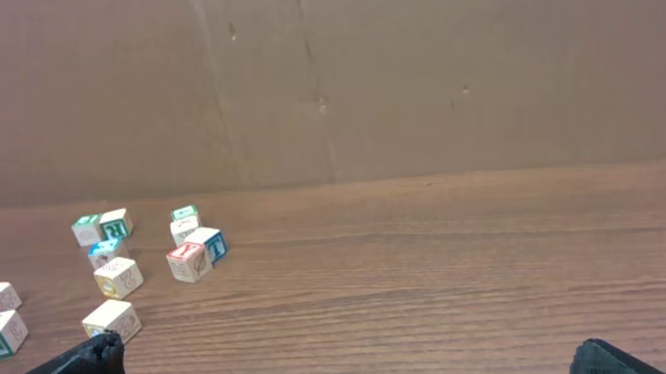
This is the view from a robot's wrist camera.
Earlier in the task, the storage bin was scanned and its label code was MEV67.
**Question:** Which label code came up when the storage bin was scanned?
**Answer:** The storage bin's label code was MEV67.

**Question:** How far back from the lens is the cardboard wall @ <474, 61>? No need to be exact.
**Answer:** 55 cm

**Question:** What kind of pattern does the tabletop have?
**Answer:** Wood grain

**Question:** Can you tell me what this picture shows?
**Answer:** Several small lettered blocks sit on the left side of a brown wood-grain surface, with a plain brownish panel behind and dark gripper tips at the bottom edge.

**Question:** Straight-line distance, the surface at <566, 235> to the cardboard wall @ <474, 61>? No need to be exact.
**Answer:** 24 cm

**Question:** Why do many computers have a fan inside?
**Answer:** The fan moves air through the computer to keep its parts from overheating.

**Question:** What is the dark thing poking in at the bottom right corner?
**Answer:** A gripper fingertip

